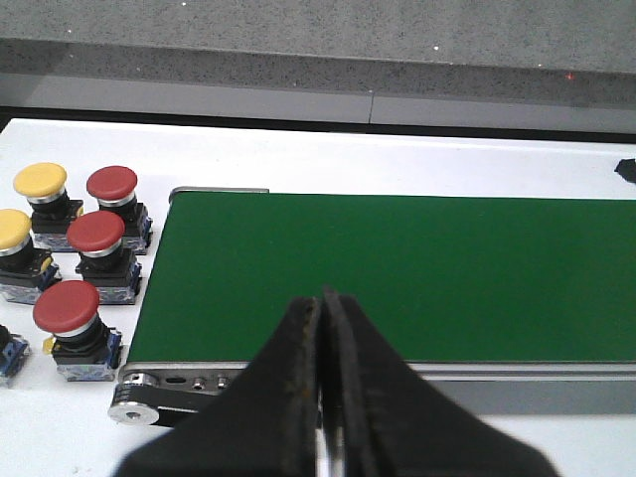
Given 6.8 inches, is the point at column 161, row 244 nearer the camera than that? Write 1 for yes and 0 for no.
Answer: 0
Given 24 inches, is the point at column 558, row 374 nearer the camera than that? Write 1 for yes and 0 for no.
Answer: 1
Given 30 inches, is the point at column 255, row 232 nearer the camera than that? Write 1 for yes and 0 for no.
Answer: 1
